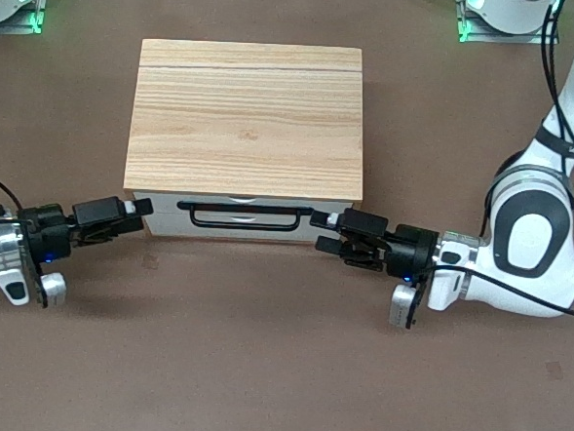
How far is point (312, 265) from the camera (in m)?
1.108
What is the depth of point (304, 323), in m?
1.076
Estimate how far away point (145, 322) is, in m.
1.078
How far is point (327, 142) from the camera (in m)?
0.944
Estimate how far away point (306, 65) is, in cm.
98.7
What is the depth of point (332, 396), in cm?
103.8
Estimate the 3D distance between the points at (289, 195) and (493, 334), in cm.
44.0
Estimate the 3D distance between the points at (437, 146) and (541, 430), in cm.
52.2
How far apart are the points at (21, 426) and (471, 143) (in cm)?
93.1
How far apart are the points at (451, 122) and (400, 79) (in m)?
0.131
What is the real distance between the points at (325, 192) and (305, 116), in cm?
12.7
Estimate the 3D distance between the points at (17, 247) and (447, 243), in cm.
55.4
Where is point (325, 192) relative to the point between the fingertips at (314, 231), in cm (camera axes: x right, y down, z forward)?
1.6, -5.7, 0.3
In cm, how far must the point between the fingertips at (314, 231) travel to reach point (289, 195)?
6.3
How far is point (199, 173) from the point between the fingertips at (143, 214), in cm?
10.3
